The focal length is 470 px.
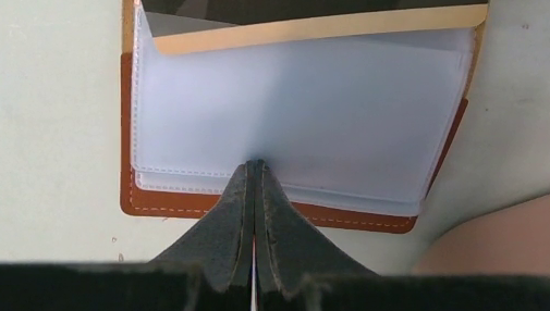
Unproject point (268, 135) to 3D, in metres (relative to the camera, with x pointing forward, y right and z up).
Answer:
(0.144, -0.002, 0.006)

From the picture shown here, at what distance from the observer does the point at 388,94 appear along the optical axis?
139 mm

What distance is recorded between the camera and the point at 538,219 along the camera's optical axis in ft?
0.54

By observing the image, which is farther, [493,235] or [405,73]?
[493,235]

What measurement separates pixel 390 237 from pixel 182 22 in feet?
0.37

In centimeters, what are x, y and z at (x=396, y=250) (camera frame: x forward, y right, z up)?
(18.7, 4.7, -3.7)

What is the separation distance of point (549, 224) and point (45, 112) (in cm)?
16.6

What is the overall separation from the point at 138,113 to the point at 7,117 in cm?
4.2

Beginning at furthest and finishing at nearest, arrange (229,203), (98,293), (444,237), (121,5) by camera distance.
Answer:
(444,237)
(121,5)
(229,203)
(98,293)

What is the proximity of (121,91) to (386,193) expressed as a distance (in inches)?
3.53

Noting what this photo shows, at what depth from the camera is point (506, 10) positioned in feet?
0.46

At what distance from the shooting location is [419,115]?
0.14 m

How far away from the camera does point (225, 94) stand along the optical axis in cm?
13.6

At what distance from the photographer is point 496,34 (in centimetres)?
14.3

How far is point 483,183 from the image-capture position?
0.570 ft

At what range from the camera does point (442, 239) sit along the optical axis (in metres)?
0.18

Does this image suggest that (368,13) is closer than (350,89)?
Yes

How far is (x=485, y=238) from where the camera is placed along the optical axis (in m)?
0.17

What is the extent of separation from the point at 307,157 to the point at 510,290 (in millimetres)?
116

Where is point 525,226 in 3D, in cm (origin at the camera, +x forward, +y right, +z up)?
(16.2, 8.4, -2.4)

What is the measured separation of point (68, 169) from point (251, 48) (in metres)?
0.07

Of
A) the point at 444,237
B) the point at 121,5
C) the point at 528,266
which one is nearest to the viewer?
the point at 121,5
